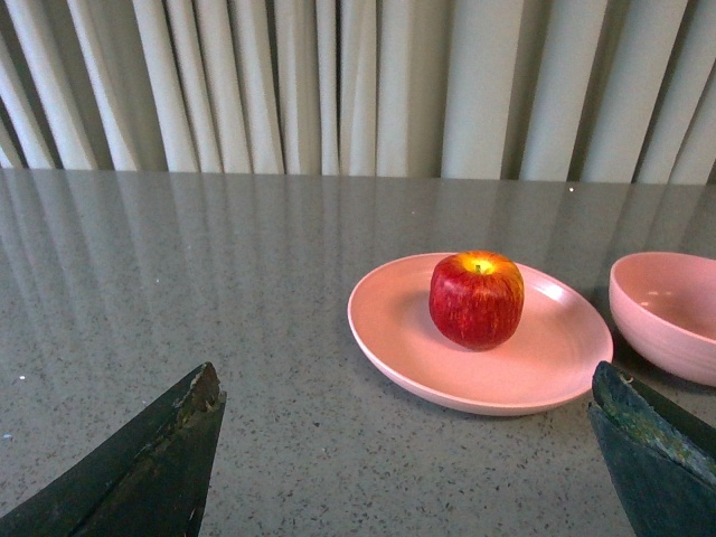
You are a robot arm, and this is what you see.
Counting only the direction the gripper points, the plate at (470, 386) is ahead of the jaw tips by 15 centimeters.
Lining my fingers up with the plate at (470, 386) takes a sideways move of 7 centimeters to the right.
The TCP, moving up or down in the tool frame to center on the plate at (470, 386), needs to go 15 centimeters down.
